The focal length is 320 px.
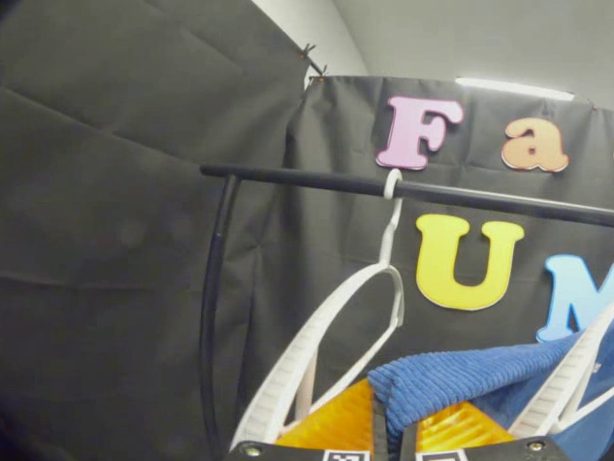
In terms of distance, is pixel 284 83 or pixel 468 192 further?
pixel 284 83

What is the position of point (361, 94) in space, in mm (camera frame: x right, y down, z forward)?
(213, -689, 1251)

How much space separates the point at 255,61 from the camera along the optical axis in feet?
3.724

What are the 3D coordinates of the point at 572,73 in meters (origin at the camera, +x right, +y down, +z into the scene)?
(2.194, -1.595, 1.607)

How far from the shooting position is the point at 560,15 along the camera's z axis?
111.2 cm

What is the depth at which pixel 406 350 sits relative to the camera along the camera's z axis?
0.935 meters

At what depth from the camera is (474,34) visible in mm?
1804

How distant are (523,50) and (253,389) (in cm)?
317.4

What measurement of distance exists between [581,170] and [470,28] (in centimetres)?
188.6

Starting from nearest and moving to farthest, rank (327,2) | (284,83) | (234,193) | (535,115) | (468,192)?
(468,192), (234,193), (535,115), (284,83), (327,2)

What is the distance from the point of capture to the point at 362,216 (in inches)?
41.99

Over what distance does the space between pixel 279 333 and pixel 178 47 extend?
45.81 inches

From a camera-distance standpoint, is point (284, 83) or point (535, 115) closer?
point (535, 115)

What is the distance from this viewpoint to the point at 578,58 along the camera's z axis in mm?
1406

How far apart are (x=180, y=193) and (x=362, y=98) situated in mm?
883

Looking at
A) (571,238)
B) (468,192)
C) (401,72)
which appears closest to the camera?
(468,192)

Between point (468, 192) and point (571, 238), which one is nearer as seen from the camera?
point (468, 192)

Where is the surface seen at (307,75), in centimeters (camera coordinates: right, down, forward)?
(-4.9, -92.9, 147.4)

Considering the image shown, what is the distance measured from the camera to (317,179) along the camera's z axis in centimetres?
32.5

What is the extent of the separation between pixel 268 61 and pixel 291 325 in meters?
1.228

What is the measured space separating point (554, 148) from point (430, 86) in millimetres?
622

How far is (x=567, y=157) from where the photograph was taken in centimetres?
86.6

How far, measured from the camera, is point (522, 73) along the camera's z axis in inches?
77.94
